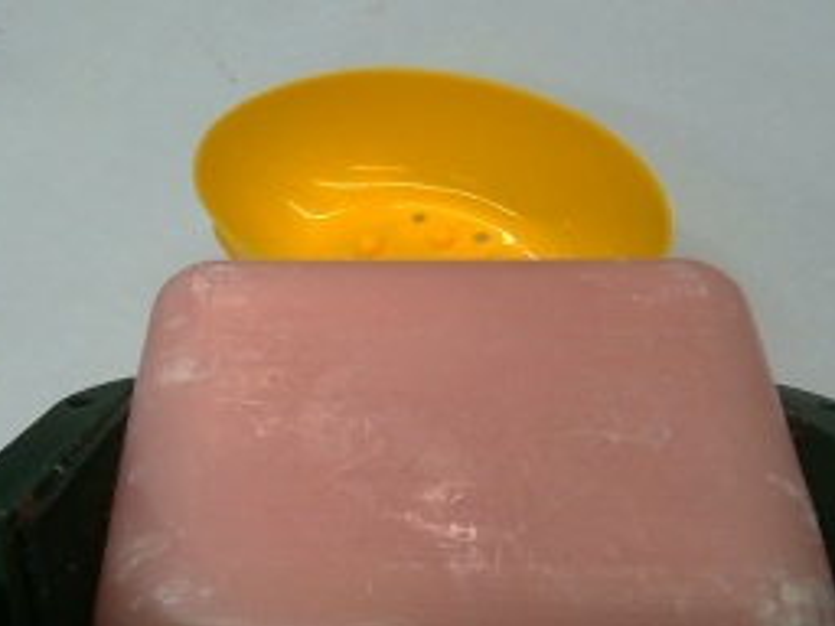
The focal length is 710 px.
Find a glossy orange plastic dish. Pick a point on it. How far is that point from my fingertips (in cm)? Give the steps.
Where the fingertips would meet: at (439, 445), depth ≈ 11.2 cm
Glossy orange plastic dish: at (383, 164), depth ≈ 20.8 cm
Ahead = object depth - fingertip depth = 20.8 - 11.2 = 9.6 cm
Right of the fingertips ≈ -0.9 cm
Down from the fingertips ≈ -7.6 cm
Total distance = √(ahead² + right² + down²) = √(9.6² + (-0.9)² + (-7.6)²) = 12.3 cm
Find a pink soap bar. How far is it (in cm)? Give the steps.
Pixel: (464, 510)
Opposite edges: (122, 484), (804, 484)
Size in pixels = 804 - 122 = 682 px
True size ≈ 6.9 cm
Depth = focal length · true size / size in pixels = 710 · 6.9 / 682 = 7.2 cm
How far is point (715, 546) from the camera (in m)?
0.066
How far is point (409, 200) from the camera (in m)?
0.210
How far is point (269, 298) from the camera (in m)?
0.084
